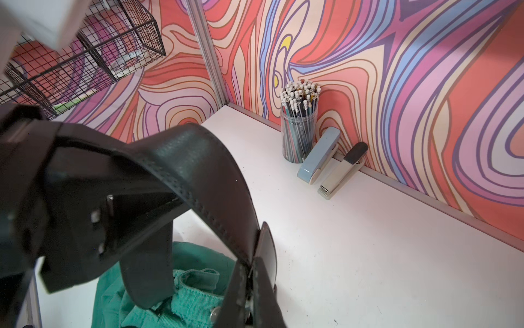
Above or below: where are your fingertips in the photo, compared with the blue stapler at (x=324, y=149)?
below
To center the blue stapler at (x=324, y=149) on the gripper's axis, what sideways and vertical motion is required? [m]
0.176 m right, then 0.088 m down
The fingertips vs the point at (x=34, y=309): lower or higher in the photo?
higher
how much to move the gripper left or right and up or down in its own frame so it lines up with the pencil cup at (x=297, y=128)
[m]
0.100 m right, then 0.035 m down
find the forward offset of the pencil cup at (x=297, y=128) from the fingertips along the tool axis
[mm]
~358 mm
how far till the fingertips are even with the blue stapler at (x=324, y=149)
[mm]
~365 mm
